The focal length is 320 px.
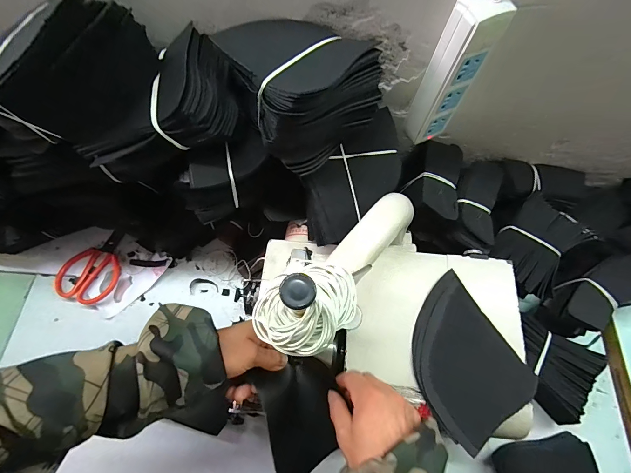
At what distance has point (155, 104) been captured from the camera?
0.340m

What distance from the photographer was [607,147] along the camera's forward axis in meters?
0.492

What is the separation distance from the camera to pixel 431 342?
393 millimetres

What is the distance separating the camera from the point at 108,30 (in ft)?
0.971

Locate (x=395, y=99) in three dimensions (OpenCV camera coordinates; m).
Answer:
(0.114, -0.194, 0.453)

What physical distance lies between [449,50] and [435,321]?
1.004 feet

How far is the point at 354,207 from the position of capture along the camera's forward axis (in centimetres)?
40.1

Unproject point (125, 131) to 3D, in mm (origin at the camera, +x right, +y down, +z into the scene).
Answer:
(-207, -114, 347)

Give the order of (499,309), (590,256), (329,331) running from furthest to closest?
1. (590,256)
2. (499,309)
3. (329,331)

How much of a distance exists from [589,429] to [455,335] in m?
0.319

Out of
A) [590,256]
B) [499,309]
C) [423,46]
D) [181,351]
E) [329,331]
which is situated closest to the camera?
[329,331]

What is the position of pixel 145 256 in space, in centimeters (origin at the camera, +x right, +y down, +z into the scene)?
(-31.7, 3.7, 59.3)

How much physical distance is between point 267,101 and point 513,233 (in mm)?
413

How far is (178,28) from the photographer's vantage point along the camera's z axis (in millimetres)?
369

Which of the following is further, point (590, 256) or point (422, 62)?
point (590, 256)

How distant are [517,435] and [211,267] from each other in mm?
512

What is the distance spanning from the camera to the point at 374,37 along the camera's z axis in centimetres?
36.3

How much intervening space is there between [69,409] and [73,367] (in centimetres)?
3.3

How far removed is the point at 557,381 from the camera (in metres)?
0.476

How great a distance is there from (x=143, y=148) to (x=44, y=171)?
15.0 cm

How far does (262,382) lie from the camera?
350 mm

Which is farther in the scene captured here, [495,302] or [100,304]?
[100,304]

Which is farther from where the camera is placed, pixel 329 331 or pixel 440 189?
pixel 440 189
